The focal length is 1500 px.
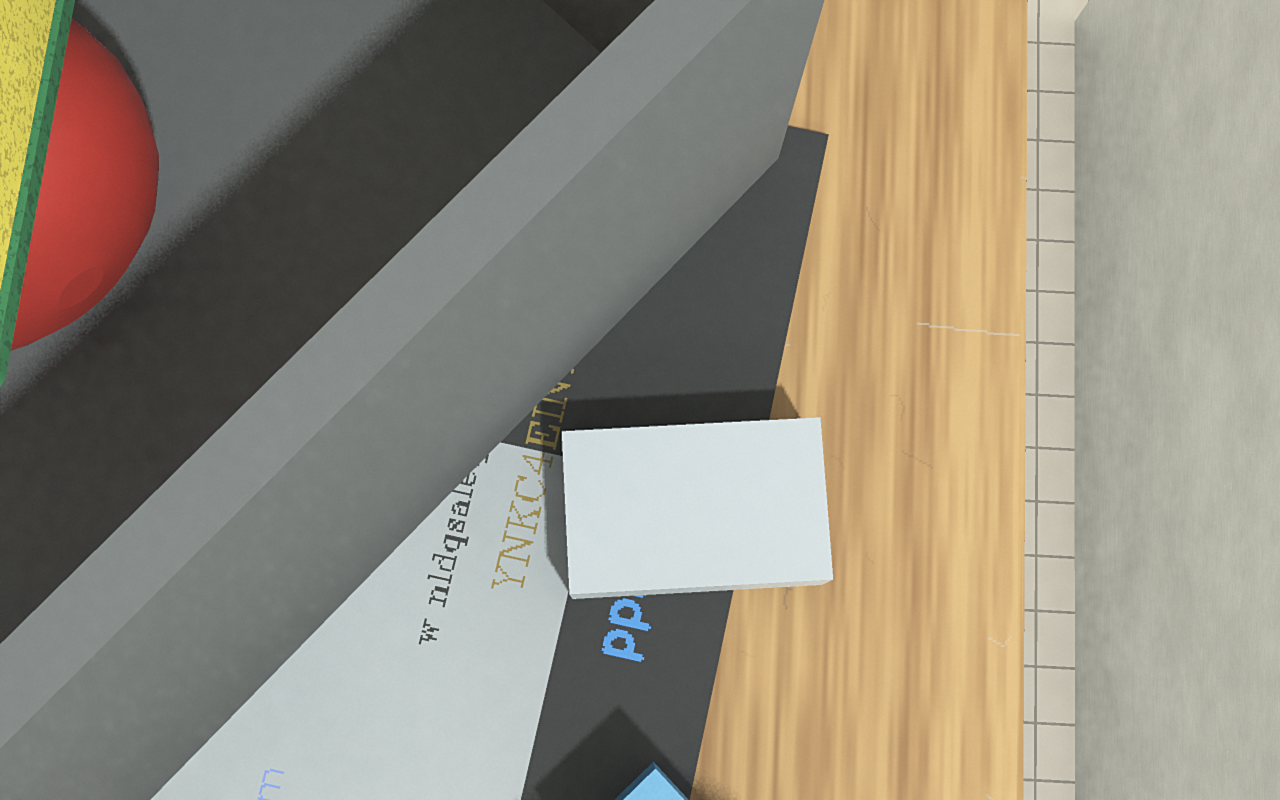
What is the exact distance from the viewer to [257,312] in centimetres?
34.1

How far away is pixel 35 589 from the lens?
0.330 meters

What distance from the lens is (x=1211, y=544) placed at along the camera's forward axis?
85.6cm

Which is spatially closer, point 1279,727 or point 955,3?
point 955,3

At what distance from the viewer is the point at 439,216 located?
0.736 feet

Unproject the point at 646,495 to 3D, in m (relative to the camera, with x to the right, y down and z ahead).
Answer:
(0.001, 0.020, 0.319)

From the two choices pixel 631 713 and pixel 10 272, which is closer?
pixel 10 272

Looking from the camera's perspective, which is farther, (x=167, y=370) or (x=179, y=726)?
(x=167, y=370)

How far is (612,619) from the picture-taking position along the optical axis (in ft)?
1.091

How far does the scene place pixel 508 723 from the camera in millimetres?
328

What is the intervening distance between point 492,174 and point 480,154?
12.6cm

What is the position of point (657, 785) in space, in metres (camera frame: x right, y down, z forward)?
(0.004, 0.077, 0.302)

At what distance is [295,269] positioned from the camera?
34.3 centimetres

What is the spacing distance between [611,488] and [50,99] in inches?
5.23

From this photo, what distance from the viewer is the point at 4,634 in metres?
0.328

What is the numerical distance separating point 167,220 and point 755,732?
0.177 metres

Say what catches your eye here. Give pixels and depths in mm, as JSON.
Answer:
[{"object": "block", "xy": [696, 508], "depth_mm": 318}]

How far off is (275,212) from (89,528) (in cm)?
8.2
